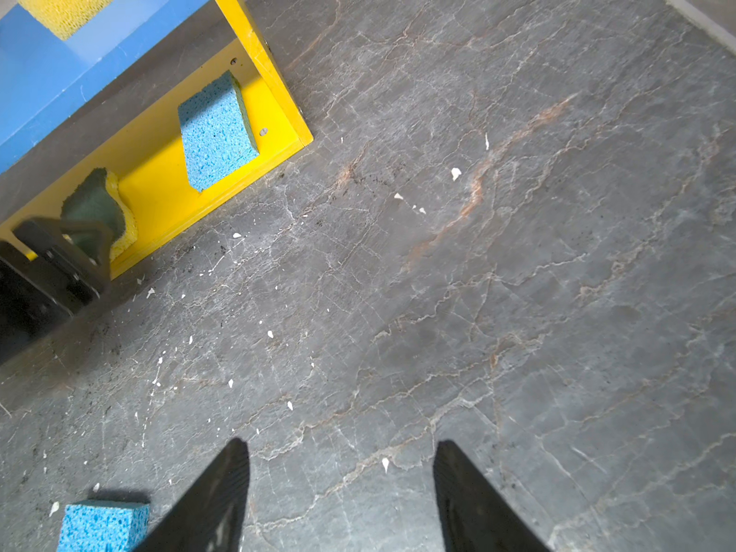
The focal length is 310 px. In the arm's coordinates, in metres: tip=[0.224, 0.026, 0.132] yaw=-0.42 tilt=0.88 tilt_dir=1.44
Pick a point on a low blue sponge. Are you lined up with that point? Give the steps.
Low blue sponge: pixel (101, 526)
Going straight down, the gripper lands at: (408, 426)
Error right in the picture ~ -0.239 m
Error up in the picture ~ -0.073 m
Picture right, in the arm's axes = (cos(yaw), sin(yaw)) = (cos(-0.42), sin(-0.42)) = (0.913, -0.408)
Picture up, in the arm's axes = (-sin(yaw), cos(yaw)) = (0.408, 0.913)
Move = error right * picture right + error up * picture up = -0.239 * (0.913, -0.408) + (-0.073) * (0.408, 0.913) = (-0.248, 0.031) m
New position = tip + move = (0.224, 0.026) + (-0.248, 0.031) = (-0.024, 0.057) m
Distance to move = sqrt((-0.248)**2 + 0.031**2) = 0.250 m
Lined up (within 0.02 m)? 0.250 >= 0.02, so no
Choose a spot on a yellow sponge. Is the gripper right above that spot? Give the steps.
Yellow sponge: pixel (65, 25)
Going straight down, the gripper lands at: (408, 426)
Error right in the picture ~ -0.197 m
Error up in the picture ~ 0.240 m
Picture right, in the arm's axes = (cos(yaw), sin(yaw)) = (cos(-0.42), sin(-0.42)) = (0.913, -0.408)
Picture up, in the arm's axes = (-sin(yaw), cos(yaw)) = (0.408, 0.913)
Move = error right * picture right + error up * picture up = -0.197 * (0.913, -0.408) + 0.240 * (0.408, 0.913) = (-0.082, 0.299) m
New position = tip + move = (0.224, 0.026) + (-0.082, 0.299) = (0.142, 0.325) m
Distance to move = sqrt((-0.082)**2 + 0.299**2) = 0.310 m
Lined up (within 0.02 m)? 0.310 >= 0.02, so no
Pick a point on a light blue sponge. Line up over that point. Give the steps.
Light blue sponge: pixel (215, 127)
Going straight down, the gripper lands at: (408, 426)
Error right in the picture ~ -0.178 m
Error up in the picture ~ 0.263 m
Picture right, in the arm's axes = (cos(yaw), sin(yaw)) = (cos(-0.42), sin(-0.42)) = (0.913, -0.408)
Picture up, in the arm's axes = (-sin(yaw), cos(yaw)) = (0.408, 0.913)
Move = error right * picture right + error up * picture up = -0.178 * (0.913, -0.408) + 0.263 * (0.408, 0.913) = (-0.055, 0.313) m
New position = tip + move = (0.224, 0.026) + (-0.055, 0.313) = (0.169, 0.339) m
Distance to move = sqrt((-0.055)**2 + 0.313**2) = 0.318 m
Lined up to begin with (within 0.02 m)? 0.318 >= 0.02, so no
